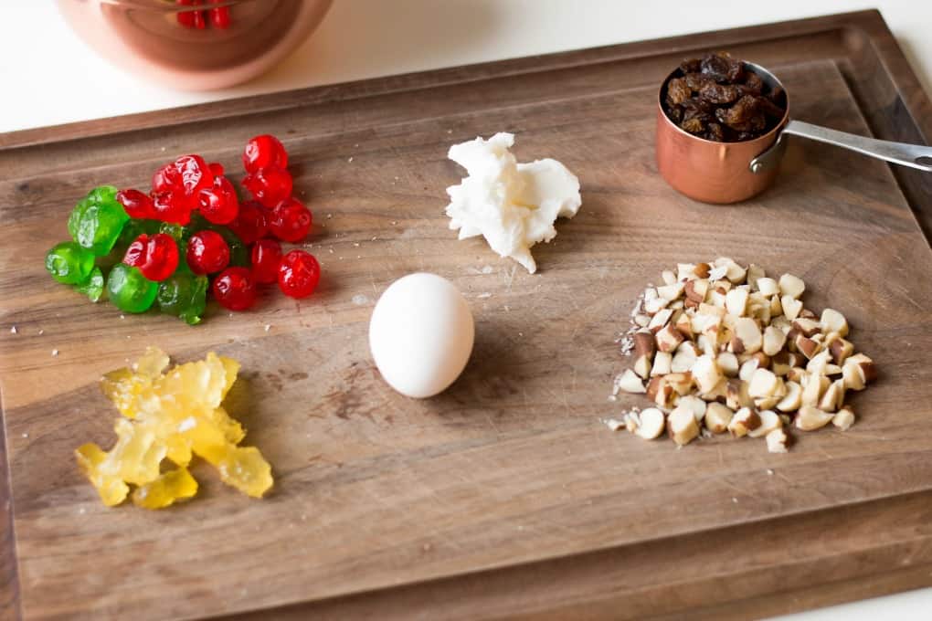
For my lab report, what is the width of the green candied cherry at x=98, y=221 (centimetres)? 2.4cm
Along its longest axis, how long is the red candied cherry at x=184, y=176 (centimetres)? Roughly 2.7cm.
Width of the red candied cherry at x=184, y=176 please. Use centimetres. Around 1.8cm across.
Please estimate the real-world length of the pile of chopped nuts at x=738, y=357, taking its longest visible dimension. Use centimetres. Somewhere around 10.9cm.
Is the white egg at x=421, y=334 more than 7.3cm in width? No.
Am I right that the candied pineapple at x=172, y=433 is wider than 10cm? No.
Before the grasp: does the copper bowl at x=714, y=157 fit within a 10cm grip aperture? Yes.
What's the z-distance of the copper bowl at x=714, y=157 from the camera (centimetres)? The depth is 80.8cm.
